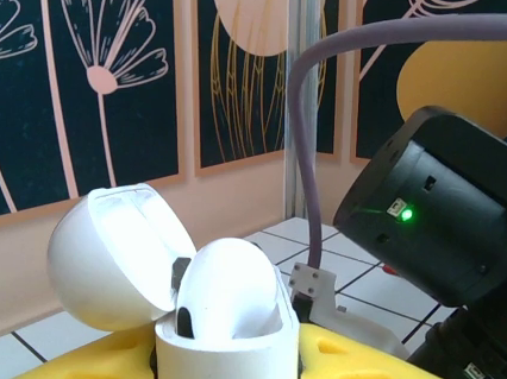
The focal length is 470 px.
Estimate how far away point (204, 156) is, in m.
0.698
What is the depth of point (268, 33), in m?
0.765
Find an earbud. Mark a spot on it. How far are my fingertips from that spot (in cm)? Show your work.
Where the fingertips would meet: pixel (229, 348), depth ≈ 9.4 cm
Earbud: pixel (229, 286), depth ≈ 7.2 cm
Forward = object depth - fingertip depth = 7.2 - 9.4 = -2.2 cm
Right of the fingertips ≈ 0.0 cm
Down from the fingertips ≈ -1.7 cm
Total distance = √(forward² + right² + down²) = √((-2.2)² + 0.0² + (-1.7)²) = 2.8 cm
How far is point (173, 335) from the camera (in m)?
0.066
